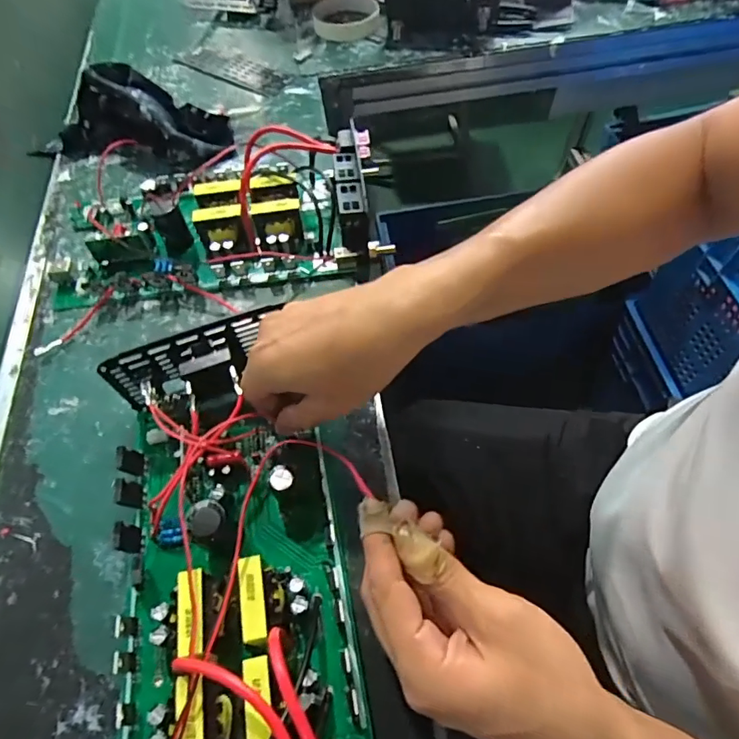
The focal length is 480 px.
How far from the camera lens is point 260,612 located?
250 millimetres

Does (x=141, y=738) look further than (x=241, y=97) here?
No

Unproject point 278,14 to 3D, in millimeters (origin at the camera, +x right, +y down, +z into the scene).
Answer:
(-122, -475, 647)

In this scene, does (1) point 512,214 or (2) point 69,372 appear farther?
(2) point 69,372

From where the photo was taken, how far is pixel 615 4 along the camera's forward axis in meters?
0.619

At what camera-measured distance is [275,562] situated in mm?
297

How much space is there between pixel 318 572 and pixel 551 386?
970mm

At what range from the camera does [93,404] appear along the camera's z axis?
35.8cm

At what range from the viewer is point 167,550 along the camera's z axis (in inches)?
11.73

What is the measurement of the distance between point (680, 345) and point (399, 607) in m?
0.782

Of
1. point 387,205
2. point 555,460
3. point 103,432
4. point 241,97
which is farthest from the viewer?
point 387,205

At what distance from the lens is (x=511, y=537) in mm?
455

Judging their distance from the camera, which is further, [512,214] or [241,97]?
[241,97]

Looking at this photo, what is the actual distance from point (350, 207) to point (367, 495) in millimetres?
241

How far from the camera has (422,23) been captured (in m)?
0.593

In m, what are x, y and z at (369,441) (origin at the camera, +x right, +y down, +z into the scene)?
(0.000, 0.051, 0.340)

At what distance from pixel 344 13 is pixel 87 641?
2.379 feet

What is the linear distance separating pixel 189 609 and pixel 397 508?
120 mm

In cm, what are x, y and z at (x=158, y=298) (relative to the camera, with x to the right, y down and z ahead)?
(-17.7, -6.0, 40.6)

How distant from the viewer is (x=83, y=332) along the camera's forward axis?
39.1cm

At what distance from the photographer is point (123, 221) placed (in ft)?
1.479

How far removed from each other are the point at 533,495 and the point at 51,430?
41.0 centimetres

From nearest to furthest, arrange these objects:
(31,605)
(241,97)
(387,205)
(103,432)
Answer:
(31,605) < (103,432) < (241,97) < (387,205)
